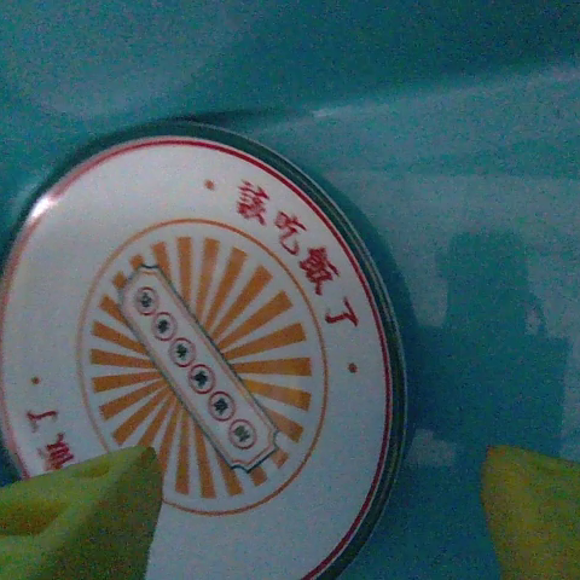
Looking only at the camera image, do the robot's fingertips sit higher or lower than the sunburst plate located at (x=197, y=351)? lower
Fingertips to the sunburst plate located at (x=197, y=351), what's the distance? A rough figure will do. 10cm
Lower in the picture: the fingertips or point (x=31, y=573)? point (x=31, y=573)
